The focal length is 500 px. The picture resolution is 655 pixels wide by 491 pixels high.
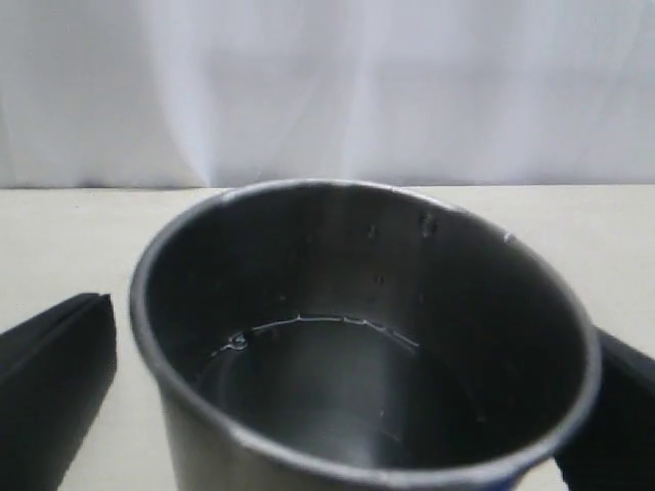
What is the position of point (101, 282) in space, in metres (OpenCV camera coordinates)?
(-0.138, 0.037, 0.314)

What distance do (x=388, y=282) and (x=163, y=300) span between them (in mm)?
66

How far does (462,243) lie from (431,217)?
0.011 metres

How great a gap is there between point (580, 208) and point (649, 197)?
103mm

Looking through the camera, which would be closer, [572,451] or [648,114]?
[572,451]

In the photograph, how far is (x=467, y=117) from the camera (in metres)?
0.464

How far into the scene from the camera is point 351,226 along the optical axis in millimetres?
142

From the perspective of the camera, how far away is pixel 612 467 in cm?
8.8

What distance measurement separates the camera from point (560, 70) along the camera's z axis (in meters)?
0.460

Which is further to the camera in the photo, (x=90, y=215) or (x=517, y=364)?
(x=90, y=215)

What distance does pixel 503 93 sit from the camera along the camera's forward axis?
1.506 feet

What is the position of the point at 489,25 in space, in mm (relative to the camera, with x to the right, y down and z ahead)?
(136, -164, 422)

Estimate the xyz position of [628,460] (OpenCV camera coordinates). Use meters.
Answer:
(0.050, 0.039, 0.083)

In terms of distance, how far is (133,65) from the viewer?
0.374 metres

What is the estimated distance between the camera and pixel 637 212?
1.635 ft

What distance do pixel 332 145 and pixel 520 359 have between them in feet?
1.144

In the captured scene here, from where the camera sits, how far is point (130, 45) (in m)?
0.366

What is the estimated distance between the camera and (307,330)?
0.491 ft

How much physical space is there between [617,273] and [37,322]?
1.349 ft

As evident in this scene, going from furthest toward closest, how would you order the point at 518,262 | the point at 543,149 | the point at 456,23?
the point at 543,149, the point at 456,23, the point at 518,262

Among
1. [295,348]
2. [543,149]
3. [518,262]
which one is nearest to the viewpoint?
[518,262]

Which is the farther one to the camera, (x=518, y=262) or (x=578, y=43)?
(x=578, y=43)

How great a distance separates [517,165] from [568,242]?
108 mm
